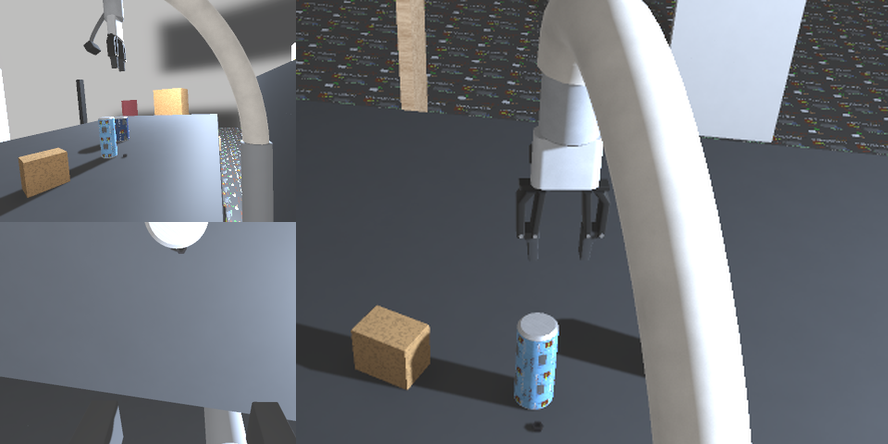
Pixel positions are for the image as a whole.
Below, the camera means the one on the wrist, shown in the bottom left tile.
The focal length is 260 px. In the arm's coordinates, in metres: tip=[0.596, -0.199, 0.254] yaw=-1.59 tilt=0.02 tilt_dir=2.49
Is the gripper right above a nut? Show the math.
Nut: pixel (181, 251)
Spot straight below the gripper: (188, 245)
Offset right in the picture ≈ -0.010 m
Offset up in the picture ≈ -0.006 m
Picture right, in the arm's axes = (cos(yaw), sin(yaw)) = (cos(-1.59), sin(-1.59)) = (-0.019, -1.000)
Picture up, in the arm's axes = (-sin(yaw), cos(yaw)) = (1.000, -0.019)
Move = offset right × picture right + offset up × picture up = -0.010 × (-0.019, -1.000) + (-0.006) × (1.000, -0.019) = (-0.006, 0.010) m
Target = tip + move = (0.596, -0.199) + (-0.006, 0.010) = (0.590, -0.189) m
Distance to move = √((-0.006)² + 0.010²) = 0.012 m
Lined up (within 0.02 m)? 0.012 < 0.02, so yes
